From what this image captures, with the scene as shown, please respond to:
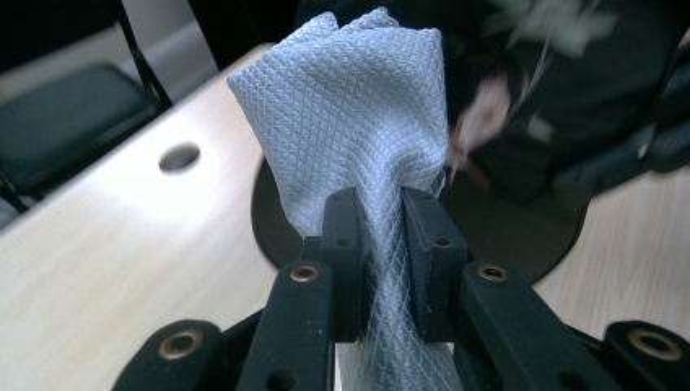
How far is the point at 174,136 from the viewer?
1.448ft

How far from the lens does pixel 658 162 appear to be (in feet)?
0.558

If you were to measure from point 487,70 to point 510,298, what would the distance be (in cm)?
11.6

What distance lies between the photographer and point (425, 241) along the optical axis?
7.5 centimetres

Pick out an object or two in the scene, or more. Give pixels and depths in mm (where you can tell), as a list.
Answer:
- tray (506, 232)
- cloth (350, 114): 113 mm

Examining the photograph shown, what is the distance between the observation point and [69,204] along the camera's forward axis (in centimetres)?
38.5

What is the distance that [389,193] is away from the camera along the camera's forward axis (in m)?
0.099

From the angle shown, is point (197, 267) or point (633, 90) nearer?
point (633, 90)

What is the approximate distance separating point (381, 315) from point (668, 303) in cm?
29.9

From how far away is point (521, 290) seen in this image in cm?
6.4

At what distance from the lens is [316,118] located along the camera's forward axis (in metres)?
0.114

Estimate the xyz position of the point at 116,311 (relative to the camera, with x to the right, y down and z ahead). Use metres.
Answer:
(-0.195, 0.101, 0.301)

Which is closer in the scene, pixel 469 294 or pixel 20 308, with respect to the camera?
pixel 469 294

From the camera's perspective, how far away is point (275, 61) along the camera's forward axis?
0.111 meters

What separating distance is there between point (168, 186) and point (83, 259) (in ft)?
0.344

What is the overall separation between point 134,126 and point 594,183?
3.291 feet

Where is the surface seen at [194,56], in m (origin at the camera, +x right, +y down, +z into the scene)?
(-0.678, -0.631, 1.594)

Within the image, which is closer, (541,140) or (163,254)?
(541,140)
